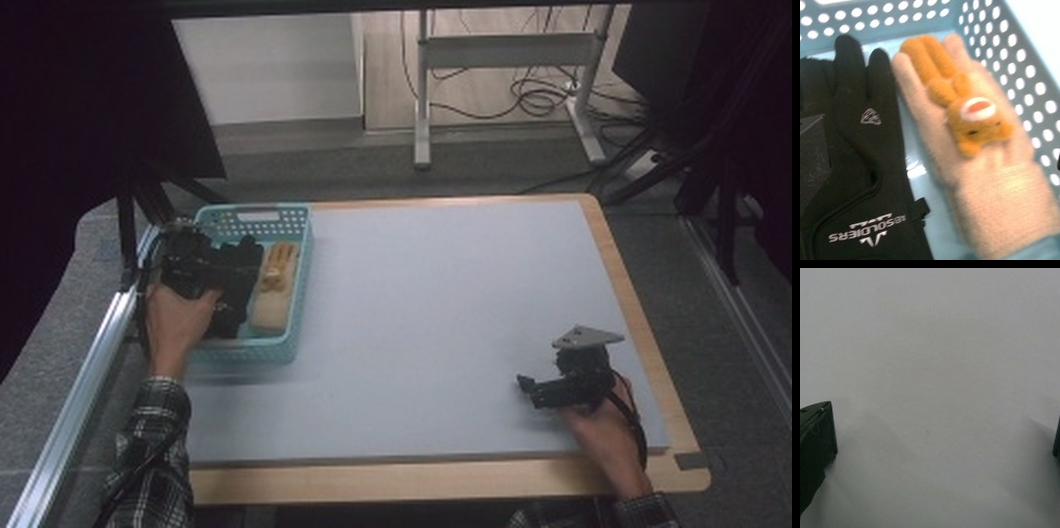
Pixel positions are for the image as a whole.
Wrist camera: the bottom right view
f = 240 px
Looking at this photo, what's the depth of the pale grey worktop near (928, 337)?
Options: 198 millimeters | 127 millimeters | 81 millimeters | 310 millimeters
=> 127 millimeters
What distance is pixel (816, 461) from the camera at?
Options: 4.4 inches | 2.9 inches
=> 2.9 inches
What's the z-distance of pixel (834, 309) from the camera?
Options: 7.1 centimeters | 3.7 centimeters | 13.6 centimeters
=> 13.6 centimeters
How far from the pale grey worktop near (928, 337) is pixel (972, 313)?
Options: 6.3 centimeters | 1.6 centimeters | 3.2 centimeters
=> 3.2 centimeters
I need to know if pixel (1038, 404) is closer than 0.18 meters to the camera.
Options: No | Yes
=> Yes
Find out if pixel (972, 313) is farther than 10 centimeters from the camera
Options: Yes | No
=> Yes
